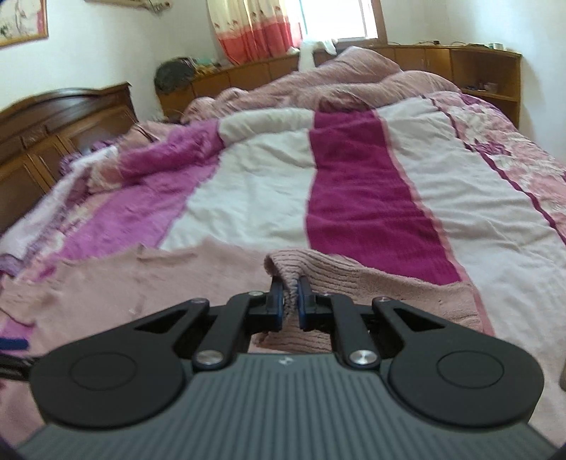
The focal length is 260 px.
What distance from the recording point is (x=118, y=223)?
557 millimetres

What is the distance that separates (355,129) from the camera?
1.856 feet

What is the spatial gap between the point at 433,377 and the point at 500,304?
26.0 cm

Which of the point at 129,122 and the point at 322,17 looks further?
the point at 322,17

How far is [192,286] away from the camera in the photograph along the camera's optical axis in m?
0.337

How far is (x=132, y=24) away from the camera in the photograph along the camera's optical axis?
1.680 metres

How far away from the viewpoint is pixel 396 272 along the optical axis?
0.284 m

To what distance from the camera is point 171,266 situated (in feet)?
1.273

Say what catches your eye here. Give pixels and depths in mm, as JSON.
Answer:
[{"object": "striped quilt", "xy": [353, 183], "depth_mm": 468}, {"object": "rumpled pink blanket", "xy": [353, 78], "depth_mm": 925}]

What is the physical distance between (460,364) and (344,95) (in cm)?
79.6

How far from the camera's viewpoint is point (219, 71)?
2110 millimetres

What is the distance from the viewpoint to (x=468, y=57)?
1397 mm

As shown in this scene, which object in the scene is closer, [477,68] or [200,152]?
[200,152]

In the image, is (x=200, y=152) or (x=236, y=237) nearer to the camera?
(x=236, y=237)

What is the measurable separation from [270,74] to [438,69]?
1.463m

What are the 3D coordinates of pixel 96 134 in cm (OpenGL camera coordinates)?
(-126.7, 54.9, -134.8)

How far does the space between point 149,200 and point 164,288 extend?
386 millimetres

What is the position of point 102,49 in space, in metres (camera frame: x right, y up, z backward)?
(-1.491, 1.359, -1.400)
